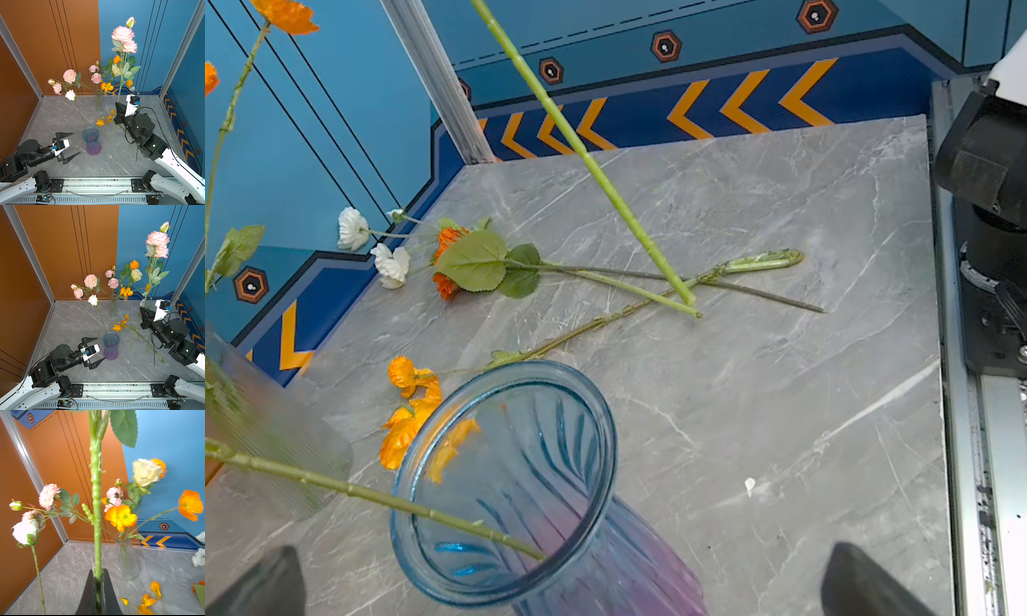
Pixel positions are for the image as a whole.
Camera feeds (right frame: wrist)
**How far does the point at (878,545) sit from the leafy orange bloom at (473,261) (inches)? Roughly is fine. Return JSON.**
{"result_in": 19}

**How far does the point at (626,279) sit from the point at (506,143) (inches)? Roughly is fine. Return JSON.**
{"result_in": 20}

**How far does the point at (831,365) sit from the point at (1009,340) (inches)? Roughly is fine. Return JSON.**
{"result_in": 5}

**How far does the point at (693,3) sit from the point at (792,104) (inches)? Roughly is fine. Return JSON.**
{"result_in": 7}

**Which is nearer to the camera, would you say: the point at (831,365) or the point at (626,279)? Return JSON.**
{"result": "point at (831,365)"}

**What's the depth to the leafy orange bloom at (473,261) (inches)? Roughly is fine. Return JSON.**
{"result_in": 25}

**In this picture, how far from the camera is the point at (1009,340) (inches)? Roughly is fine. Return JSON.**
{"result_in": 17}

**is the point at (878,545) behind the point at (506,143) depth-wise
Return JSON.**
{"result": false}

